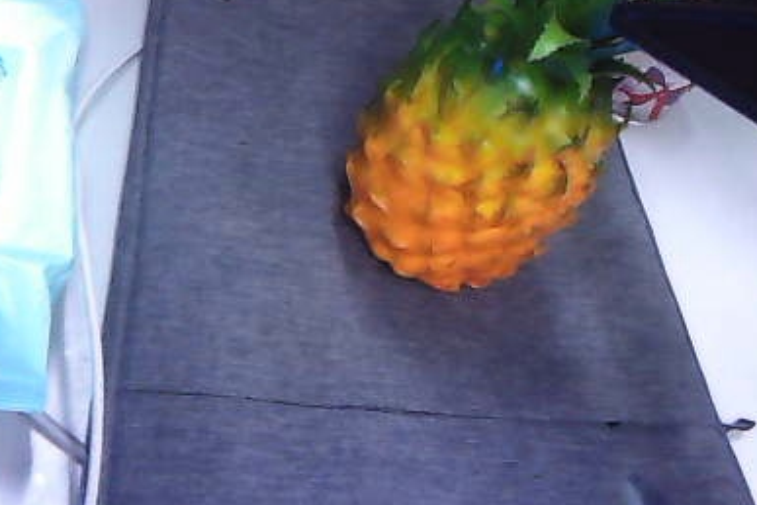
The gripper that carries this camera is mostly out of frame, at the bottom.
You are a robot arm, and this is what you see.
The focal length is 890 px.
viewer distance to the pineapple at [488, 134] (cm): 34.3
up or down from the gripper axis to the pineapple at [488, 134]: down
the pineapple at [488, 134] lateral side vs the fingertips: right
